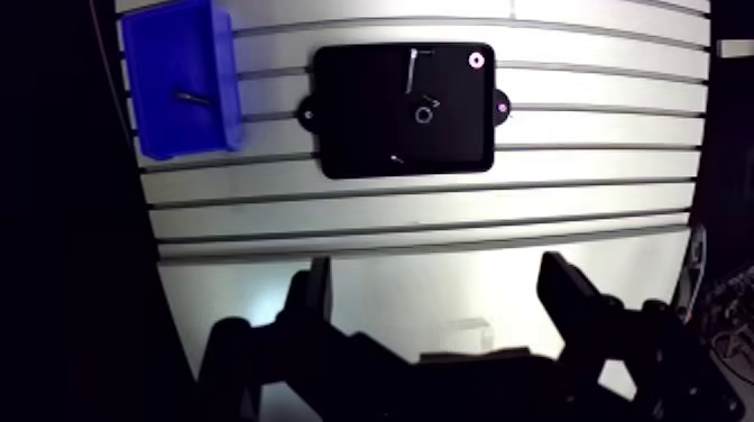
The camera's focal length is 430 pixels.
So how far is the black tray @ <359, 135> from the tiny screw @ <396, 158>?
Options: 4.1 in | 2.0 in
2.0 in
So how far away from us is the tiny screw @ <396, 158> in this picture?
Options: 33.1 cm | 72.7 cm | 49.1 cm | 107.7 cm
49.1 cm
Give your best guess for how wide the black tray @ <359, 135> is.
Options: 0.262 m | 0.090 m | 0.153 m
0.153 m
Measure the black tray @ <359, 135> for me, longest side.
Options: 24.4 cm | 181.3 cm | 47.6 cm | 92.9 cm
24.4 cm
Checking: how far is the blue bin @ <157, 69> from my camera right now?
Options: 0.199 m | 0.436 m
0.436 m
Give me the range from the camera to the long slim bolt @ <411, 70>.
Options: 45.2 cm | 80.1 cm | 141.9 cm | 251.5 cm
45.2 cm
